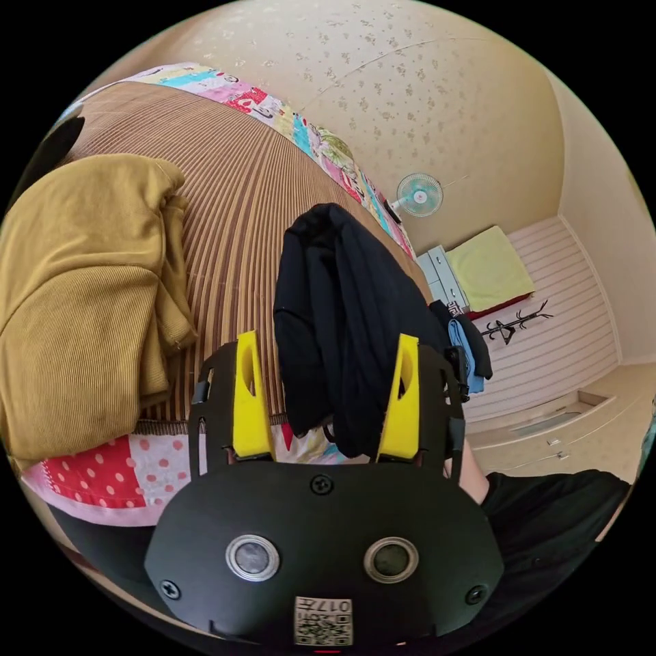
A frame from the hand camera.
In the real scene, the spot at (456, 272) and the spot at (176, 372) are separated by 290.0 cm, point to point.
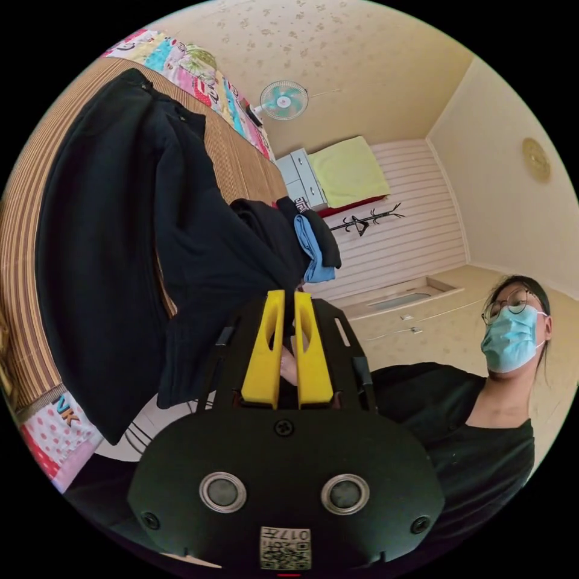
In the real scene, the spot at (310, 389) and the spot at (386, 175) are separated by 322.0 cm, point to point.
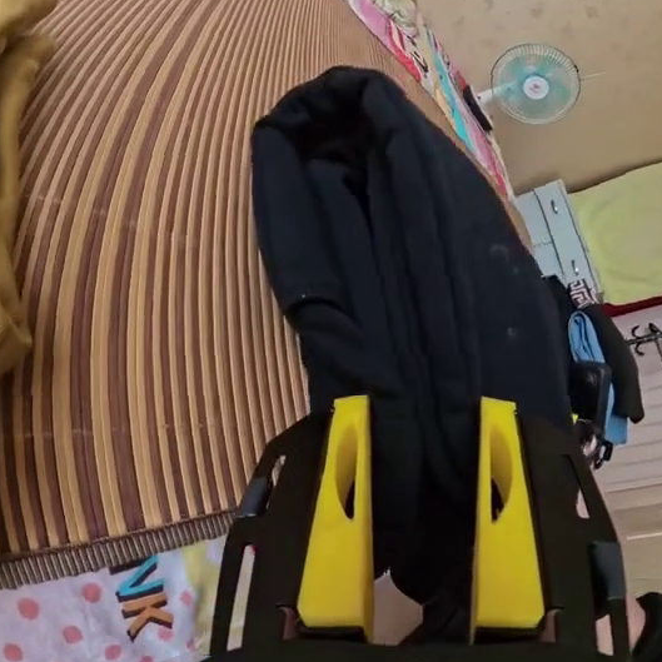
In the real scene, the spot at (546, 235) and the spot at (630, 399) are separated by 199.1 cm, point to point.
